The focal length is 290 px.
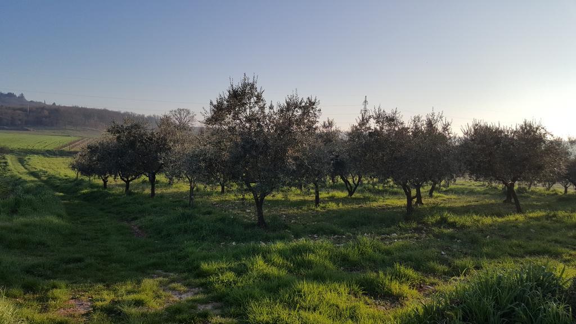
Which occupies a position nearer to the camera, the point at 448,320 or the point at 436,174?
the point at 448,320

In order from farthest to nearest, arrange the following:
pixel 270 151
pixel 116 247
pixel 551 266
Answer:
pixel 270 151
pixel 116 247
pixel 551 266

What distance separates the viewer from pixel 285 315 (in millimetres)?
5770

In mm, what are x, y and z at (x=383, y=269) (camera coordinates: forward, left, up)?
(8984, -2939, -3320)

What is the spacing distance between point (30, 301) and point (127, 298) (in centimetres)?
223

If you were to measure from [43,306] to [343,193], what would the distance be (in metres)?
29.9

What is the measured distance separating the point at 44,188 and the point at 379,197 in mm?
36351

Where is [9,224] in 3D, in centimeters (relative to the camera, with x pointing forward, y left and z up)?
(1291, 1232, -275)

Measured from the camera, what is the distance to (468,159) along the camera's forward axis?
944 inches

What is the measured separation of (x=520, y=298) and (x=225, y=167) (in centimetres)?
1297

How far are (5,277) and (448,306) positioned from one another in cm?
1087

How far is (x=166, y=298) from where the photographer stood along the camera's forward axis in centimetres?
732

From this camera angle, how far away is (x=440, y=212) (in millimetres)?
20219

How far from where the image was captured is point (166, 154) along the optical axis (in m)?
27.2

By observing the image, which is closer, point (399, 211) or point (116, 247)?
point (116, 247)

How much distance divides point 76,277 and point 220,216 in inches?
350

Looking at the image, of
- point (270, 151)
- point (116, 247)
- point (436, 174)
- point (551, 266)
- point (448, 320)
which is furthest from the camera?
point (436, 174)

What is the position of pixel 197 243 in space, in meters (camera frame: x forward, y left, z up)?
(12.55, 3.91, -3.52)

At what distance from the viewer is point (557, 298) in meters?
4.74

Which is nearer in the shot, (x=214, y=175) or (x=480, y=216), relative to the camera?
(x=214, y=175)

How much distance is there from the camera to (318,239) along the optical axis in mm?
14031

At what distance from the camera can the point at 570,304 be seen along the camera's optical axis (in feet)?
15.4

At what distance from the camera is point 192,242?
12609 millimetres
